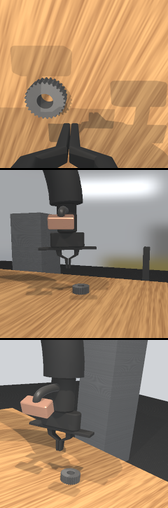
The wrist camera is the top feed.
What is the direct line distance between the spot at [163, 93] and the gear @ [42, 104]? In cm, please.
about 13.1cm
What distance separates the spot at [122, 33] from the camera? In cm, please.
about 14.1cm
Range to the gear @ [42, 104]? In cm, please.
about 15.6cm
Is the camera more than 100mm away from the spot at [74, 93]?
yes
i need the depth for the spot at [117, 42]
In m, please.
about 0.144m
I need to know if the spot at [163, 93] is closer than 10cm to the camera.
no
